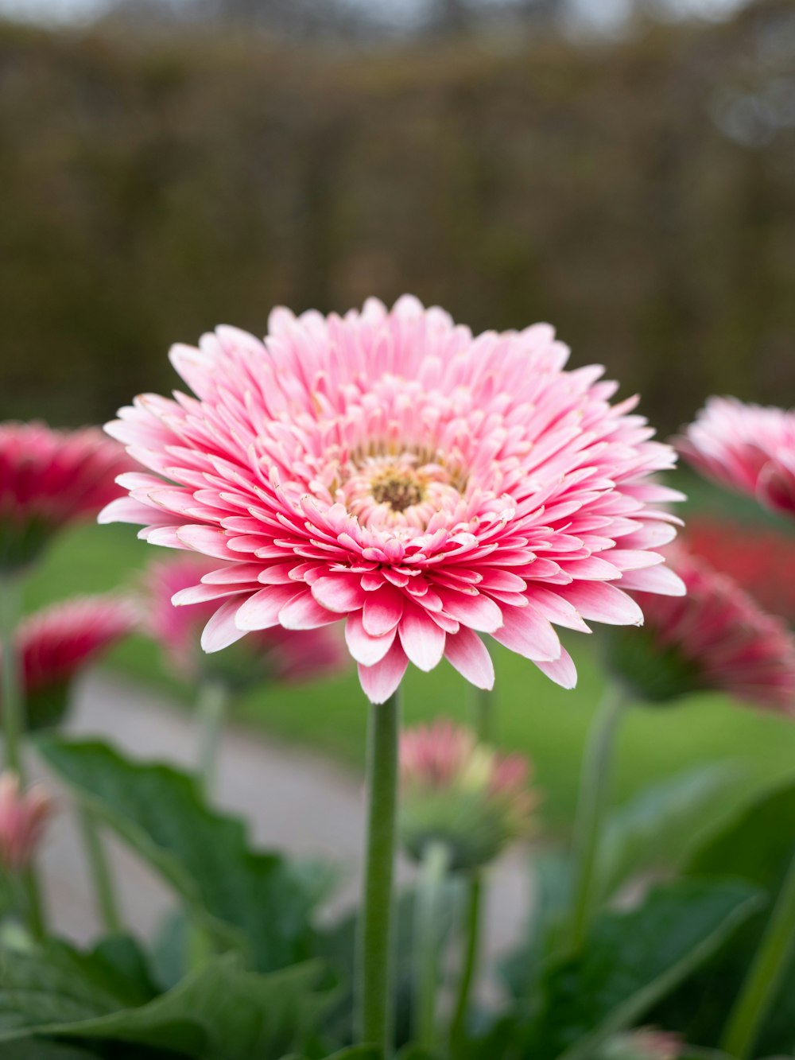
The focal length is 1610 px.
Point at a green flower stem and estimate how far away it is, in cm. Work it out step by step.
Position in the image: (378, 883)
Edge pixels: (385, 1055), (391, 696)
Size in the image = √((391 − 385)² + (1055 − 696)²) = 359 px
Physical size ≈ 6.3 cm
Distance = focal length × physical size ÷ size in the image = 1610 × 6.3 ÷ 359 = 28.3 cm
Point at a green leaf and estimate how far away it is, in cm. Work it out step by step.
Position in the image: (196, 848)
Edge pixels: (41, 738), (311, 944)
Size in the image = √((311 − 41)² + (944 − 738)²) = 340 px
Physical size ≈ 7.4 cm
Distance = focal length × physical size ÷ size in the image = 1610 × 7.4 ÷ 340 = 35.0 cm
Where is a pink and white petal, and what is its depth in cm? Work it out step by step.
Position in the image: (603, 603)
Edge pixels: (561, 588), (642, 618)
Size in the image = √((642 − 561)² + (618 − 588)²) = 86 px
Physical size ≈ 1.4 cm
Distance = focal length × physical size ÷ size in the image = 1610 × 1.4 ÷ 86 = 26.2 cm
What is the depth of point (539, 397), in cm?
29.3
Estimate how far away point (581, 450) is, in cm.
27.6
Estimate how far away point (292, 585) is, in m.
0.259
